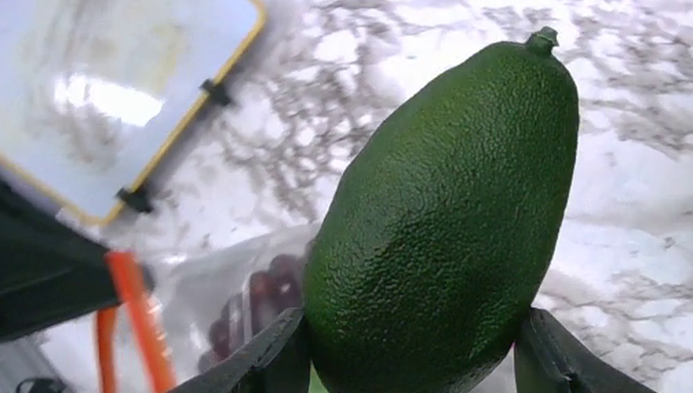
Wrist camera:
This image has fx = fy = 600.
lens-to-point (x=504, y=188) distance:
12.1 centimeters.
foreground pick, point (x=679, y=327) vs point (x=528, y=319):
Point (x=528, y=319).
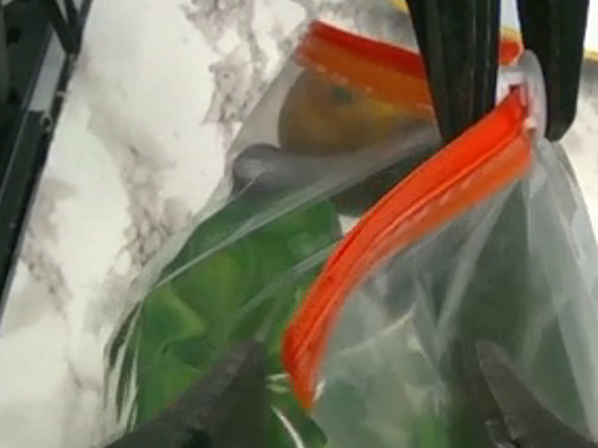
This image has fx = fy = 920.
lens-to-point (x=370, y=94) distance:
18.0 centimeters.
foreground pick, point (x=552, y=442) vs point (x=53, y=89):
Point (x=552, y=442).
